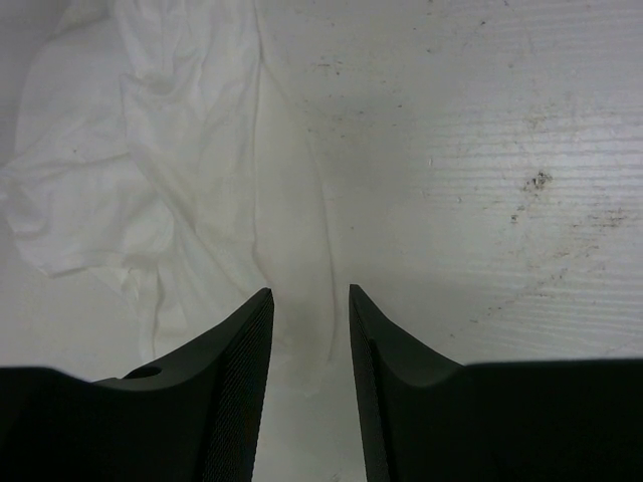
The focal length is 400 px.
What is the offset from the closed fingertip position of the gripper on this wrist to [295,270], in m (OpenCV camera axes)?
(-0.009, -0.006, 0.059)

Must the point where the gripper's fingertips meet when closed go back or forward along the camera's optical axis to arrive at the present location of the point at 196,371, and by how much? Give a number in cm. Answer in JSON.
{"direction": "back", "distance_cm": 7.4}

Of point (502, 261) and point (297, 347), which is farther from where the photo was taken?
point (297, 347)

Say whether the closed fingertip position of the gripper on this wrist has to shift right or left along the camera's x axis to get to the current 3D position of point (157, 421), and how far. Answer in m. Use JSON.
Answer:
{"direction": "left", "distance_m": 0.017}

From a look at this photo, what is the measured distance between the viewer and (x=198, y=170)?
228mm

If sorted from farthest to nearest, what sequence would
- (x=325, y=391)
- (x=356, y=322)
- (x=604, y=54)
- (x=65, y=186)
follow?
(x=65, y=186) → (x=325, y=391) → (x=604, y=54) → (x=356, y=322)

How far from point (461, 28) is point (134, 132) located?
195 mm

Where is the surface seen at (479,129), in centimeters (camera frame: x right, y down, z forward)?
(7.0, -5.2, 17.6)

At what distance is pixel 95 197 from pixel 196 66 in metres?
0.108

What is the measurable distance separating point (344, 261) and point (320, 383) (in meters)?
0.064

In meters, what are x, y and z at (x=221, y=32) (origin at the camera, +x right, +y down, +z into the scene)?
(-0.058, -0.120, 0.222)

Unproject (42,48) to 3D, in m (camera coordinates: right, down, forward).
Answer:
(-0.196, -0.137, 0.273)

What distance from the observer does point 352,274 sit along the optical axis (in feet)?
0.647

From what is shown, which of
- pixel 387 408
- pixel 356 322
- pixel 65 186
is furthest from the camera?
pixel 65 186

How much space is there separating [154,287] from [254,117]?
118 mm

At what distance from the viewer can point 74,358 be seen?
0.264 meters

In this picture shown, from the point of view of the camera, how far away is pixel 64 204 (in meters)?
0.266

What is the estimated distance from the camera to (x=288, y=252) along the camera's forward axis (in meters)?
0.209

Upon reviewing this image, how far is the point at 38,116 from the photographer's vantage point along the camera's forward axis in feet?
0.902

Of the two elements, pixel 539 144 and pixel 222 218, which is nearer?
pixel 539 144

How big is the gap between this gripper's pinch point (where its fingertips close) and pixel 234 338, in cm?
5.6

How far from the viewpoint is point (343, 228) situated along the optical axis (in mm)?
199

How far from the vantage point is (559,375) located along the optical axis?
3.3 centimetres

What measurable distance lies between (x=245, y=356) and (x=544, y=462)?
0.082 m

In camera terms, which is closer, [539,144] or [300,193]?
[539,144]

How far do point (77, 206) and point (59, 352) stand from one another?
102mm

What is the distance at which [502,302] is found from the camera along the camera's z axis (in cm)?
17.4
